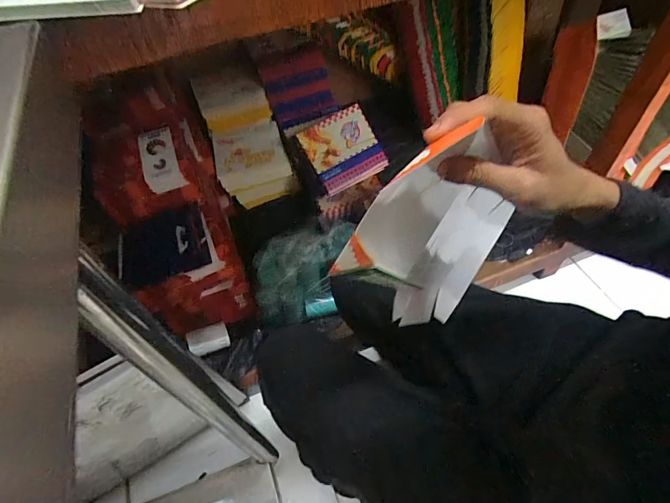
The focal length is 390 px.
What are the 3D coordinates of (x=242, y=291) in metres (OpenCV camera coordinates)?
(-0.200, 0.087, 0.849)

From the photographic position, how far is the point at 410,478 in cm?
43.0

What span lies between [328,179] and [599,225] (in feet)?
2.31

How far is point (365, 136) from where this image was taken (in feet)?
3.17

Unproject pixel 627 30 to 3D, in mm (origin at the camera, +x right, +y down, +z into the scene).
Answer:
(653, -493, 877)

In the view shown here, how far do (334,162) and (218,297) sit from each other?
41.8 centimetres

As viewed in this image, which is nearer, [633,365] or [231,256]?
[633,365]

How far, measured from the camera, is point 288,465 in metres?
0.79

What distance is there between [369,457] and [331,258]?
503mm

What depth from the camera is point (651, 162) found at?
0.98 metres

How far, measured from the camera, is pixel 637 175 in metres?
1.00

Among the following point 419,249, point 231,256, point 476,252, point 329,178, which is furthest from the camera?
point 329,178

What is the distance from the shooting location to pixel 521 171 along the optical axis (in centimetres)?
27.1

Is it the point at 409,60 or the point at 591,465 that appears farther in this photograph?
the point at 409,60

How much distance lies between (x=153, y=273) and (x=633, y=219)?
810mm

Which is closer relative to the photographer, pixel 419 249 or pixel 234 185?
pixel 419 249

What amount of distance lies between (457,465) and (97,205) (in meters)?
0.73

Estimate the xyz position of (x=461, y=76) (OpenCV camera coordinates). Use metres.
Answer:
(0.356, -0.494, 1.110)

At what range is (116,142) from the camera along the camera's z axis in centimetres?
82.2

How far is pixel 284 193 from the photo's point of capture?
1087 millimetres

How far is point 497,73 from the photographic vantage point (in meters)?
0.99

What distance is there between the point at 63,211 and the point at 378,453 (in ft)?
1.38

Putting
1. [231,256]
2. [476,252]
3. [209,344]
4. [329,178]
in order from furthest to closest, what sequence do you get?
[329,178], [209,344], [231,256], [476,252]
